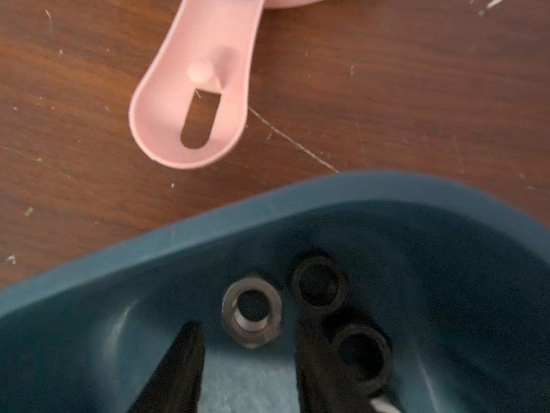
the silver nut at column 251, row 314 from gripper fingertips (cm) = 2
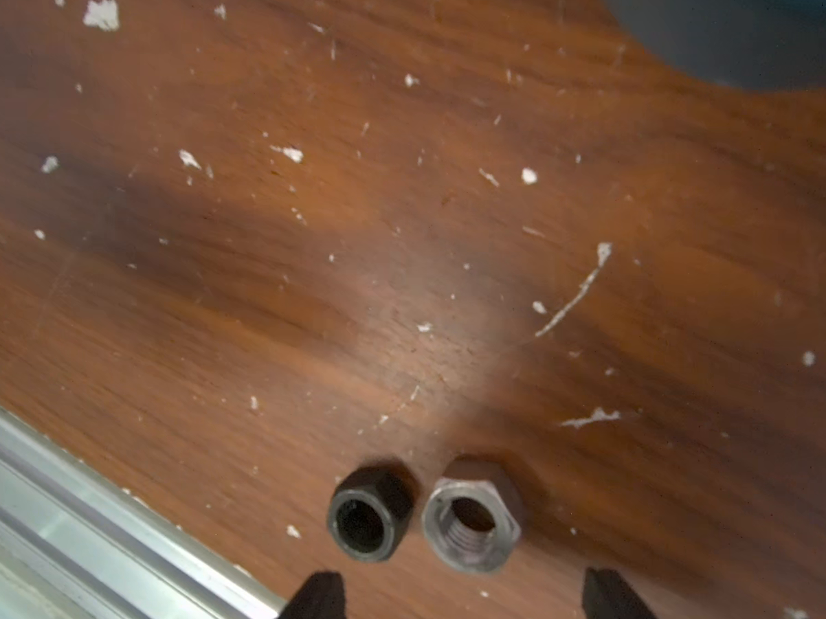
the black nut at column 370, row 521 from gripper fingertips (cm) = 5
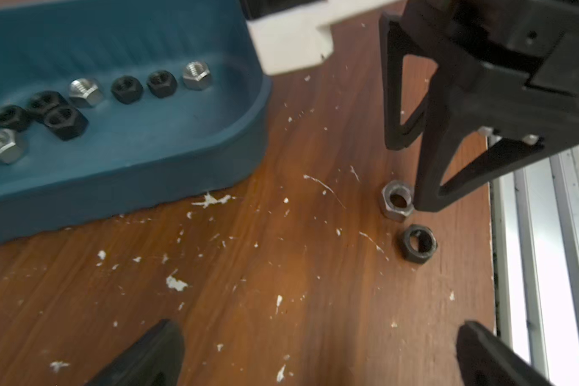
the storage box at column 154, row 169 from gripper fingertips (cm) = 12
